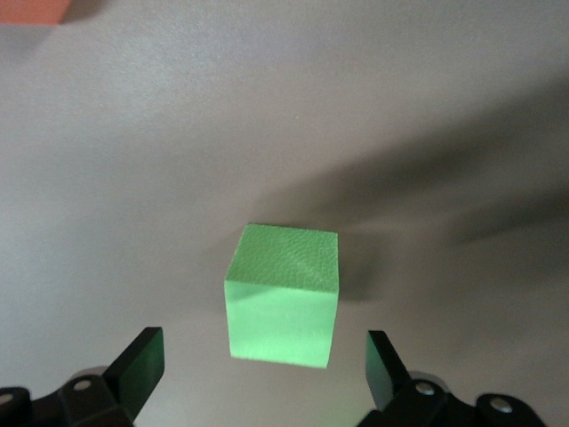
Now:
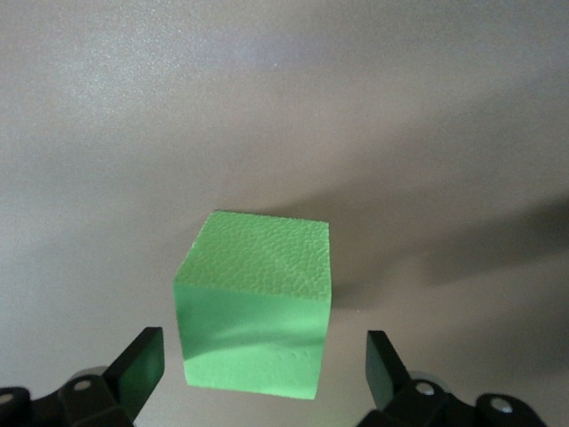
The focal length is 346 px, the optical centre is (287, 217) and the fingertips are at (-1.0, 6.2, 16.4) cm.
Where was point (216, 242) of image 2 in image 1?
[252, 249]
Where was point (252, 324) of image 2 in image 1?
[280, 311]
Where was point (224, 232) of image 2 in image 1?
[258, 241]
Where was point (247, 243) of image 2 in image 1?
[276, 250]
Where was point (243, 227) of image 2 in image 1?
[271, 237]
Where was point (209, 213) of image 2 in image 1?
[244, 225]
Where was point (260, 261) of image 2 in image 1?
[286, 264]
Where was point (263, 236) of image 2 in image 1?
[287, 244]
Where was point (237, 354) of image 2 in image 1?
[269, 333]
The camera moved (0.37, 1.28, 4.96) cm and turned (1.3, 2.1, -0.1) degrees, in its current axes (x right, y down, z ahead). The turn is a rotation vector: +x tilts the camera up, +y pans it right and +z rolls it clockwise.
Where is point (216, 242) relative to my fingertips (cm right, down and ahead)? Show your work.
Same point in image 1: (252, 249)
Lens distortion: small
With the camera's turn undone = (252, 249) rotated by (-1.3, -2.1, 0.1) degrees = (239, 257)
Shift in x = 239 - 216 = 23 px
Pixels from centre = 239 - 287 = -48 px
Depth = (focal length * move right - pixels from centre * move ahead) / shift = (346 * 0.37 - (-48) * 4.96) / 23 = (128.02 - (-238.08)) / 23 = 366.1 / 23 = 15.9 cm
Right of the camera = (x - centre x) * depth / focal length = (216 - 287) * 15.9 / 346 = -3.3 cm
Down from the camera = (y - centre y) * depth / focal length = (242 - 217) * 15.9 / 346 = 1.1 cm
Offset = (right, down, depth) - fingertips = (-3.3, 1.1, 15.9) - (-1.0, 6.2, 16.4) = (-2.3, -5.1, -0.5) cm
If I closed now, would that point be between the fingertips? no
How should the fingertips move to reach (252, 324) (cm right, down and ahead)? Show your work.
Same point in image 1: (280, 311)
Lens distortion: small, but the point shifts too little to triangulate reliably
Depth: about 13.8 cm
Right of the camera = (x - centre x) * depth / focal length = (252 - 287) * 13.8 / 346 = -1.4 cm
Down from the camera = (y - centre y) * depth / focal length = (324 - 217) * 13.8 / 346 = 4.3 cm
Offset = (right, down, depth) - fingertips = (-1.4, 4.3, 13.8) - (-1.0, 6.2, 16.4) = (-0.4, -1.9, -2.6) cm
If I closed now, would that point be between the fingertips? no
